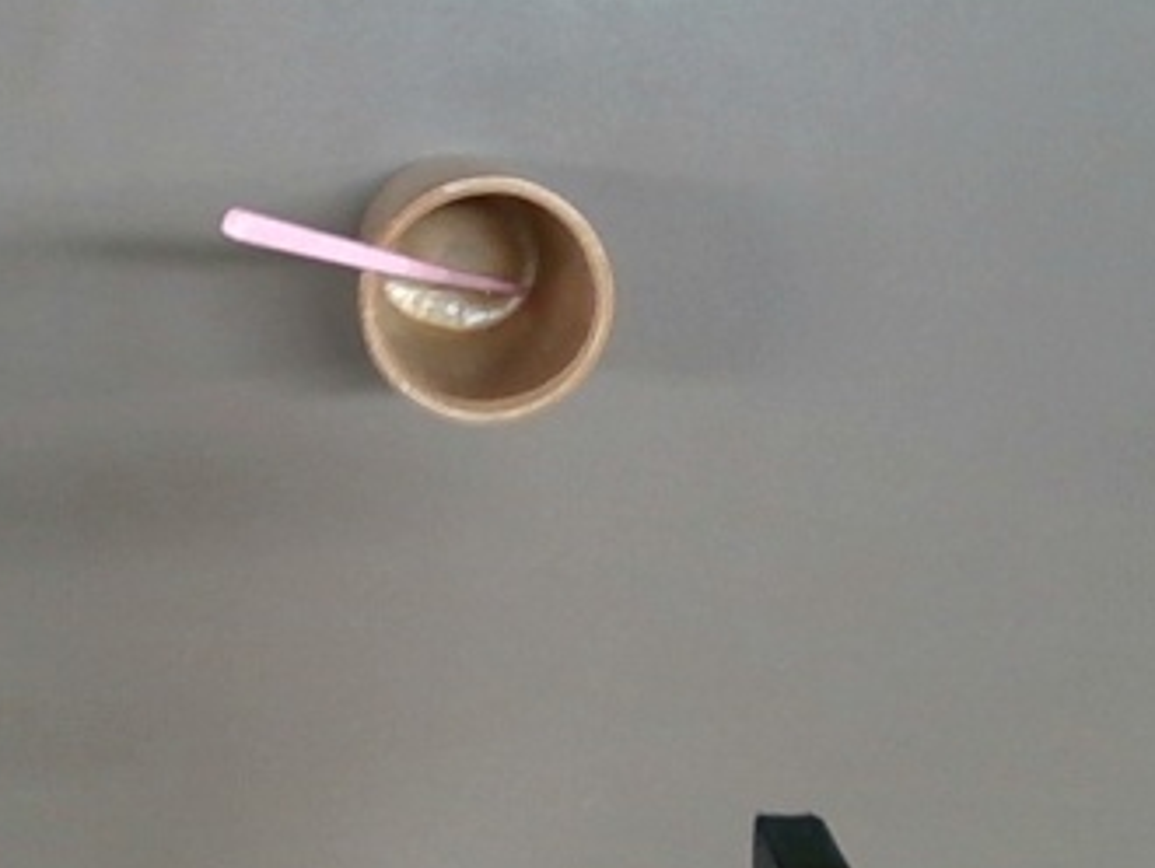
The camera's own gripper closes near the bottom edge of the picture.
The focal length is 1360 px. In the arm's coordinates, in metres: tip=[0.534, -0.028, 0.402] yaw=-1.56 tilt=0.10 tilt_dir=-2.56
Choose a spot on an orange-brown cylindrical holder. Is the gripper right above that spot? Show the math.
Orange-brown cylindrical holder: at (491, 292)
Spot straight below the gripper: (369, 308)
Error right in the image ≈ 0.048 m
Error up in the image ≈ 0.010 m
Image right, in the arm's axes = (cos(yaw), sin(yaw)) = (cos(-1.56), sin(-1.56)) = (0.011, -1.000)
Image up, in the arm's axes = (-sin(yaw), cos(yaw)) = (1.000, 0.011)
Move = error right × image right + error up × image up = 0.048 × (0.011, -1.000) + 0.010 × (1.000, 0.011) = (0.011, -0.048) m
New position = tip + move = (0.534, -0.028) + (0.011, -0.048) = (0.545, -0.076) m
Length of the move = √(0.011² + (-0.048)²) = 0.049 m
Lined up (within 0.02 m)? 0.049 ≥ 0.02, so no
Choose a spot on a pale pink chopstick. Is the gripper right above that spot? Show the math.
Pale pink chopstick: at (341, 250)
Spot straight below the gripper: (369, 308)
Error right in the image ≈ -0.008 m
Error up in the image ≈ 0.042 m
Image right, in the arm's axes = (cos(yaw), sin(yaw)) = (cos(-1.56), sin(-1.56)) = (0.011, -1.000)
Image up, in the arm's axes = (-sin(yaw), cos(yaw)) = (1.000, 0.011)
Move = error right × image right + error up × image up = -0.008 × (0.011, -1.000) + 0.042 × (1.000, 0.011) = (0.042, 0.008) m
New position = tip + move = (0.534, -0.028) + (0.042, 0.008) = (0.576, -0.020) m
Length of the move = √(0.042² + 0.008²) = 0.043 m
Lined up (within 0.02 m)? 0.043 ≥ 0.02, so no
